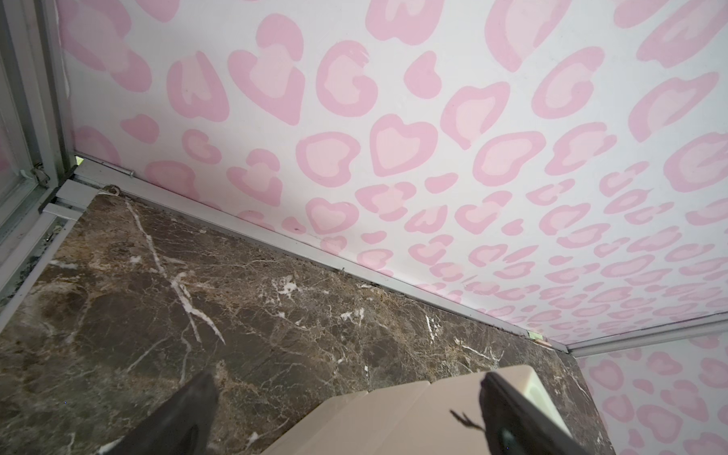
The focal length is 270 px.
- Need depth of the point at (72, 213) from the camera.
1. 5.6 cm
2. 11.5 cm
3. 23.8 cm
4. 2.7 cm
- 3. 23.8 cm
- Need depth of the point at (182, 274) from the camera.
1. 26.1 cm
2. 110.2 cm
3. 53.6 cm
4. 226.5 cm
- 1. 26.1 cm
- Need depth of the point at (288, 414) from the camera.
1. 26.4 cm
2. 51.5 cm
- 1. 26.4 cm
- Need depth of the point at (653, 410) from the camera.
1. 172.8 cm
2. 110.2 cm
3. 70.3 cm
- 3. 70.3 cm
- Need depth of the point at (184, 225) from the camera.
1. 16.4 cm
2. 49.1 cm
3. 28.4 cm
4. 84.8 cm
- 3. 28.4 cm
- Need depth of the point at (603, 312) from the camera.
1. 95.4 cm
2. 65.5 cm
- 2. 65.5 cm
